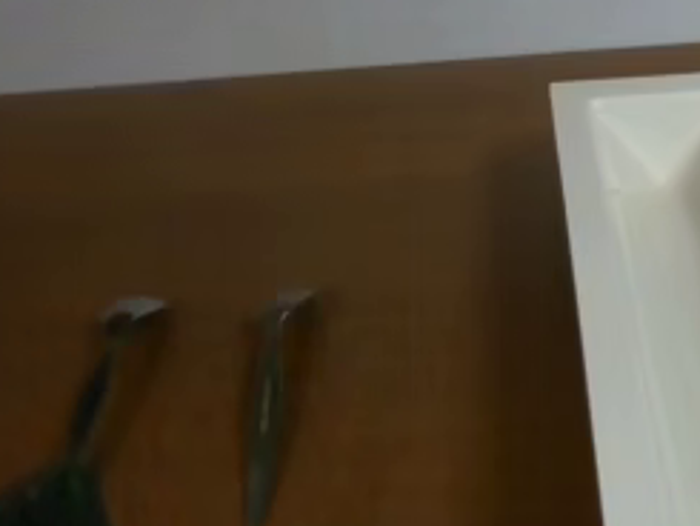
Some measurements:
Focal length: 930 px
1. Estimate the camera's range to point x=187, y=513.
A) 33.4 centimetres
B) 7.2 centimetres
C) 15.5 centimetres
A) 33.4 centimetres
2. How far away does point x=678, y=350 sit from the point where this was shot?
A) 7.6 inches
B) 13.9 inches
B) 13.9 inches
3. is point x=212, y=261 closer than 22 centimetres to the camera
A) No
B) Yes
A) No
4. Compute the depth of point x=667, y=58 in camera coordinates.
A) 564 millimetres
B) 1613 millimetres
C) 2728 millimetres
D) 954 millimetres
A) 564 millimetres
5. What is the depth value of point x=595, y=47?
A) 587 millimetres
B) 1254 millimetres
A) 587 millimetres
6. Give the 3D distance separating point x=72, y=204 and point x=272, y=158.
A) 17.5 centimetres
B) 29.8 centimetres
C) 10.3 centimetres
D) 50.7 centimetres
C) 10.3 centimetres
